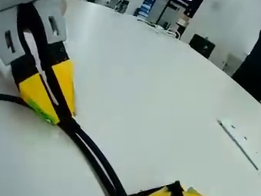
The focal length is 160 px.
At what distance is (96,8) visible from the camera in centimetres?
103.2

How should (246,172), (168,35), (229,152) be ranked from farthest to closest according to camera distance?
1. (168,35)
2. (229,152)
3. (246,172)

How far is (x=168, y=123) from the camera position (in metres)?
0.208

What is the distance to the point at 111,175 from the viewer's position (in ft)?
0.372

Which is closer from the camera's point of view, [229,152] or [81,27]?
[229,152]

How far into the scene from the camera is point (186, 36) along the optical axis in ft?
9.115

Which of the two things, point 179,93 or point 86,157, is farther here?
point 179,93

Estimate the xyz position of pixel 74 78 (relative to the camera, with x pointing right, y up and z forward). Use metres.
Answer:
(-0.081, 0.029, 0.219)

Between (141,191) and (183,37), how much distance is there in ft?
10.355

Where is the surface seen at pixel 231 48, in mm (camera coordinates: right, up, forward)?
(1561, 861, 2153)

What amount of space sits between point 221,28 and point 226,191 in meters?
2.643

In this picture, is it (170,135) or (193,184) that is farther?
(170,135)

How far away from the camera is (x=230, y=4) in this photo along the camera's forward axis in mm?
1954

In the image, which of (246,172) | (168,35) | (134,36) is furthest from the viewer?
(168,35)

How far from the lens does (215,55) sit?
7.207 ft

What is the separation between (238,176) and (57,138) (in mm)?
215

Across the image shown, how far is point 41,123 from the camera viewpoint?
13.7 centimetres

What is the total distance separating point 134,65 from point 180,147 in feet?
0.696

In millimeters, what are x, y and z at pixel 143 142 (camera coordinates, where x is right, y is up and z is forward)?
(12, -46, 163)

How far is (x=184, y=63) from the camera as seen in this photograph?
0.558 m

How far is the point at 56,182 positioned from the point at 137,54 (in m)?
0.368

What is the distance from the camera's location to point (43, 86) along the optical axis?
0.126 metres

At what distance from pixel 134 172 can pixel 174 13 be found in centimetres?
618.8
